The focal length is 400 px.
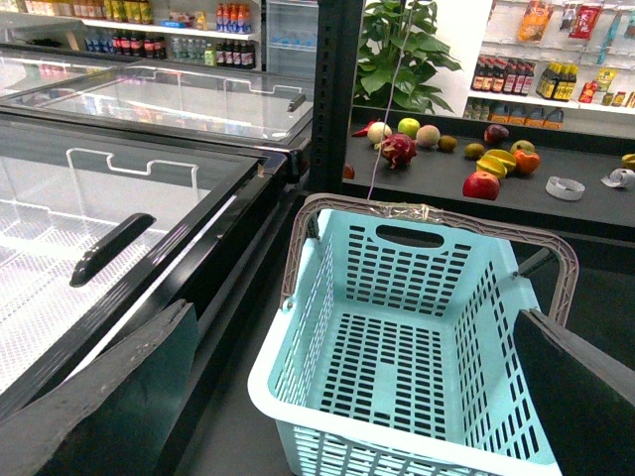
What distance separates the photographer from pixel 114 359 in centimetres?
7.4

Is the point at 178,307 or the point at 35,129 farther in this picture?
the point at 35,129

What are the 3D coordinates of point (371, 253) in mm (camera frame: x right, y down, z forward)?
(92, 18, 671)

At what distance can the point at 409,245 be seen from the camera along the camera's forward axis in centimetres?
65.4

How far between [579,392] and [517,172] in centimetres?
142.2

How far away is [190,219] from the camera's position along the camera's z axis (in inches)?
25.76

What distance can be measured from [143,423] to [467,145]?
151.1 centimetres

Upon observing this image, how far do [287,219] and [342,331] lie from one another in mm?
301

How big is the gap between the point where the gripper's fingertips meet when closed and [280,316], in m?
0.34

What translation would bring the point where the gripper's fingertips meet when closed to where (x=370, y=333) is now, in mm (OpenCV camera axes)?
(81, 137, 576)

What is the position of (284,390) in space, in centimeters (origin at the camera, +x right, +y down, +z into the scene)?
(-3.6, 16.0, 42.9)

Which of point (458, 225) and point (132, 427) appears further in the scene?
point (458, 225)

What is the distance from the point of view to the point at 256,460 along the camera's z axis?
1.571ft

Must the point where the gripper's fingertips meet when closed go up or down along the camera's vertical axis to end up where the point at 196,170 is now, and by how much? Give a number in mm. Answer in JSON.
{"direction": "up", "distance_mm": 182}

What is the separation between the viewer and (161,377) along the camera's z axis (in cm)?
8.1

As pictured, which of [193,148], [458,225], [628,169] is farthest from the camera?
[628,169]

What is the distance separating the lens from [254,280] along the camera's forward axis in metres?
0.69

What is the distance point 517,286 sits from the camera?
49.0 centimetres

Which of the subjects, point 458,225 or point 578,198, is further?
point 578,198

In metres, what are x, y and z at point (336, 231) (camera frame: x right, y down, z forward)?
(0.032, -0.019, 0.662)

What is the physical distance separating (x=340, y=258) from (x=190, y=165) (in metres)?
0.44

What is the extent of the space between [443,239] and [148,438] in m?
0.62

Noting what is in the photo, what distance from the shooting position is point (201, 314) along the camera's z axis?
575 mm

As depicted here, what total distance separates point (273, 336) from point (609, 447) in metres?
0.35

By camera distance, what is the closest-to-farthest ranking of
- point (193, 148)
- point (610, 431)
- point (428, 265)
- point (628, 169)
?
point (610, 431)
point (428, 265)
point (193, 148)
point (628, 169)

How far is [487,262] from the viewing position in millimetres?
605

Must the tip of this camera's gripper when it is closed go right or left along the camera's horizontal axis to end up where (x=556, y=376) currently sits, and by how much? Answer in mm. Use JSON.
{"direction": "right", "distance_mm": 41}
